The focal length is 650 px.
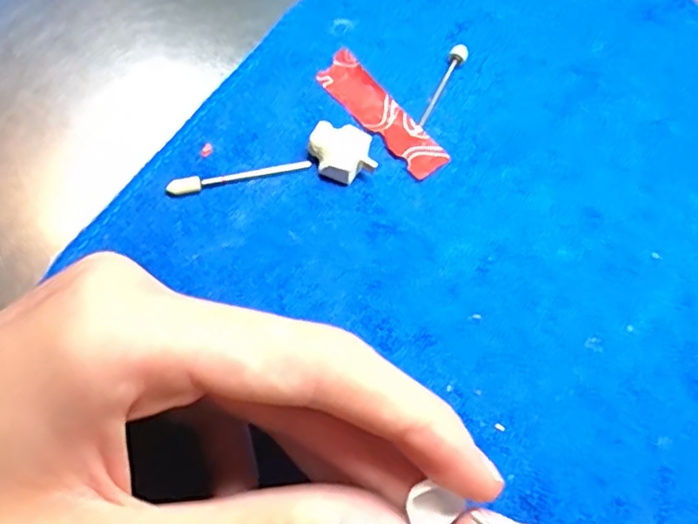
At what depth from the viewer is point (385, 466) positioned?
0.487 ft

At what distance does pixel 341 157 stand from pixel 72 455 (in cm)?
12.7

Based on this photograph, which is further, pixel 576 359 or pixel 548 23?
pixel 548 23

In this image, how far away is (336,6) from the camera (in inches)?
10.37

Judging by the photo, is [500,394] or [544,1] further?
[544,1]

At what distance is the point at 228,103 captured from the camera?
235mm

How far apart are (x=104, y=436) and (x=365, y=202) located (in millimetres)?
124

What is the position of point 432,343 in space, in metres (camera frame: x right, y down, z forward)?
(0.025, 0.025, 0.199)

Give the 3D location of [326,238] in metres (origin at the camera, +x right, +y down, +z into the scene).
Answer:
(-0.007, -0.008, 0.212)

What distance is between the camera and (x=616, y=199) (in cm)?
22.6

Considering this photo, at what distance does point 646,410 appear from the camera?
7.54 inches

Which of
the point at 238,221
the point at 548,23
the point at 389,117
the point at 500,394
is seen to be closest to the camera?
the point at 500,394

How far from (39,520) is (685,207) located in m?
0.216

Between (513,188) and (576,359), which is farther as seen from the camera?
(513,188)

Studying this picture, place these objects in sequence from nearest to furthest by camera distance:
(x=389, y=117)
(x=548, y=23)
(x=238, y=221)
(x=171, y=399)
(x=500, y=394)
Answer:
1. (x=171, y=399)
2. (x=500, y=394)
3. (x=238, y=221)
4. (x=389, y=117)
5. (x=548, y=23)

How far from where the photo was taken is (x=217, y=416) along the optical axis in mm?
170

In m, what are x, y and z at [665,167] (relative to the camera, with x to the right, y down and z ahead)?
(0.114, -0.034, 0.235)

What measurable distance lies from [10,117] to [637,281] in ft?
0.733

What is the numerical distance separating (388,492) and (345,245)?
0.282 feet

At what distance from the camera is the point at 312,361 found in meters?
0.131

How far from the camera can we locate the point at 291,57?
9.76 inches

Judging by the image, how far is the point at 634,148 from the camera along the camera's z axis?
23.8 cm

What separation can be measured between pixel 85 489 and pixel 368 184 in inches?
5.32
